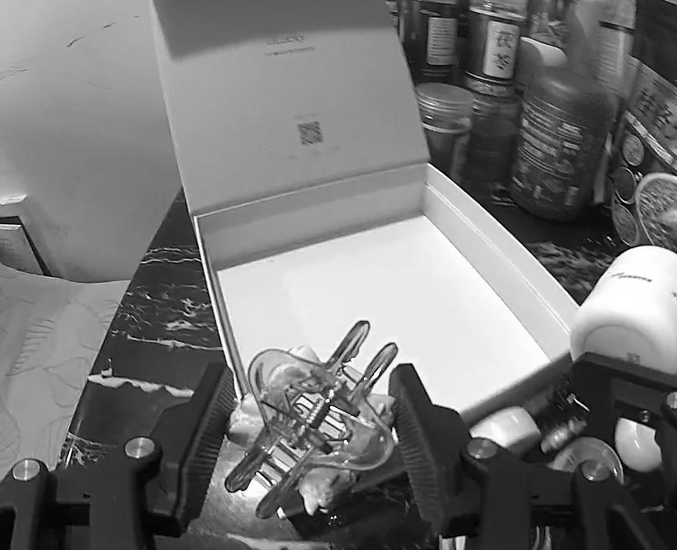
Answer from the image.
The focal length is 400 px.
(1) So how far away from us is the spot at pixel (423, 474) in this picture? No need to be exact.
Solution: 82mm
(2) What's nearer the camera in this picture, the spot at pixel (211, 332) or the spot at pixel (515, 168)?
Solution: the spot at pixel (211, 332)
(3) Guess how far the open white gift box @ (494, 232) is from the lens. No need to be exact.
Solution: 304mm
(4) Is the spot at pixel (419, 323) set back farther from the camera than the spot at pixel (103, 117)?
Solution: no
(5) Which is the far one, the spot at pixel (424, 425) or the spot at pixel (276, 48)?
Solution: the spot at pixel (276, 48)
